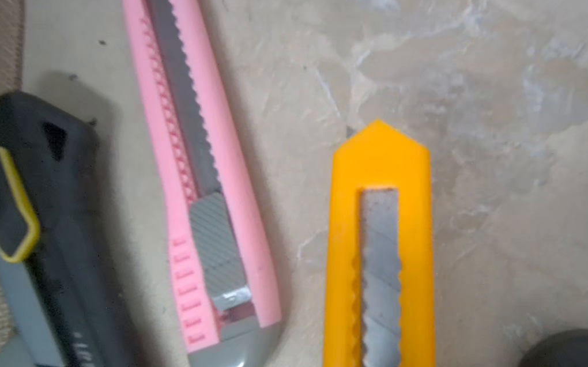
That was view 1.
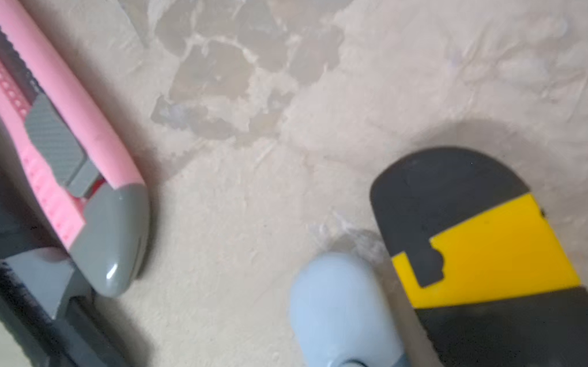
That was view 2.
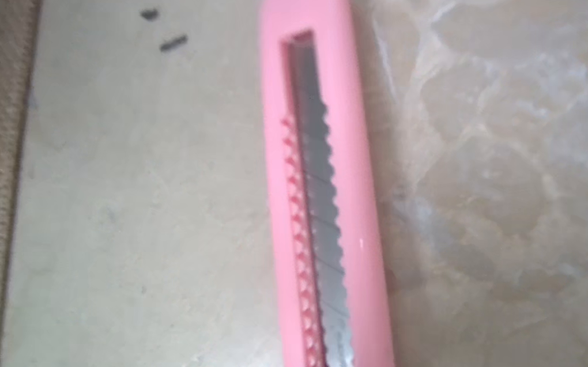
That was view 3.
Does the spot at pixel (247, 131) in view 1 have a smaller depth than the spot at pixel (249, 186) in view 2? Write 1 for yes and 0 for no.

0

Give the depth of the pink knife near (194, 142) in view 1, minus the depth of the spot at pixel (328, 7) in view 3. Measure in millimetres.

49

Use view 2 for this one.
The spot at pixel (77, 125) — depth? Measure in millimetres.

144

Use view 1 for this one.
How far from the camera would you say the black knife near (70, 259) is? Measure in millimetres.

146

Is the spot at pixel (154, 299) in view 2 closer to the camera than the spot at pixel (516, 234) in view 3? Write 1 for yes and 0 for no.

0

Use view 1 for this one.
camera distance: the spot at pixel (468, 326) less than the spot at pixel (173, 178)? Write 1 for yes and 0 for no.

1

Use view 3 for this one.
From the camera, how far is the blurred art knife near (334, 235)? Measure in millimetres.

91

